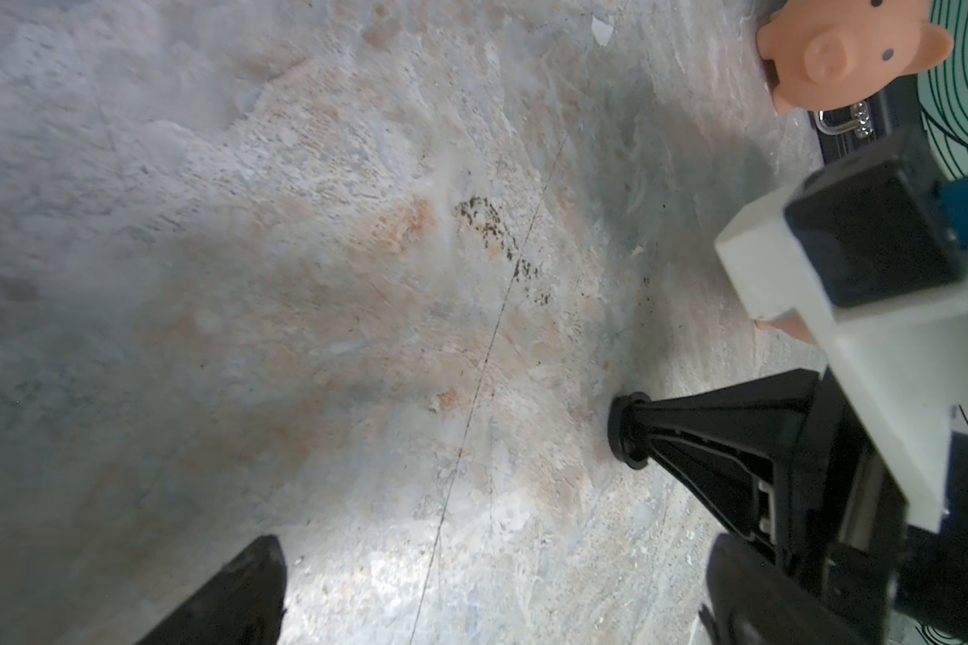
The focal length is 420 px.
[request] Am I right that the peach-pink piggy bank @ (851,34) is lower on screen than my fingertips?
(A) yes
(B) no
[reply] B
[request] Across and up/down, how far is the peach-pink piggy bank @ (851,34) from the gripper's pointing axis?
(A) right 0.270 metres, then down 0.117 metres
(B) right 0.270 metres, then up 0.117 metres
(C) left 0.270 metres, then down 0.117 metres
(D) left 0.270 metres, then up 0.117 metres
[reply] B
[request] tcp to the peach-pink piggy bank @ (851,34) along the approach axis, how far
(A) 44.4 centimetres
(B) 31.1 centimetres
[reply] B
